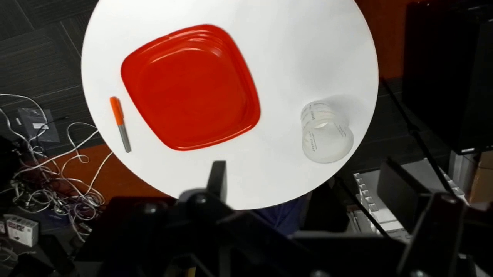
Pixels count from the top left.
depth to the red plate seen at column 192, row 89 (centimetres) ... 57.5
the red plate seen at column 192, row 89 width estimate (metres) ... 0.251
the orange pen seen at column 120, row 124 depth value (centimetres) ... 63.5
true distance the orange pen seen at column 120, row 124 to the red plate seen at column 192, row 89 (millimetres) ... 197
